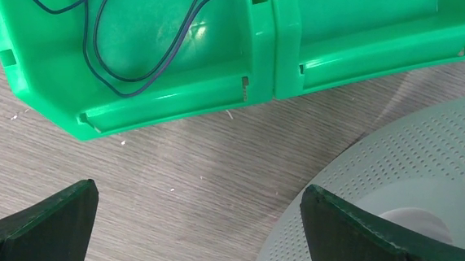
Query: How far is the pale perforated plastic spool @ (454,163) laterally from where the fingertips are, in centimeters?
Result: 11.7 cm right
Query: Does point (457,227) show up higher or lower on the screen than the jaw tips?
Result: Lower
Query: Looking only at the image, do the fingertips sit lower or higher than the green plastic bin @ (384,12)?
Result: Lower
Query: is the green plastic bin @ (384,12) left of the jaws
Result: No
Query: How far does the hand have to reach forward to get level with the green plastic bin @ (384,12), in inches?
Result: Approximately 4.7 in
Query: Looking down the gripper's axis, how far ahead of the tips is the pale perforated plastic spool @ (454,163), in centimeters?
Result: Approximately 1.5 cm
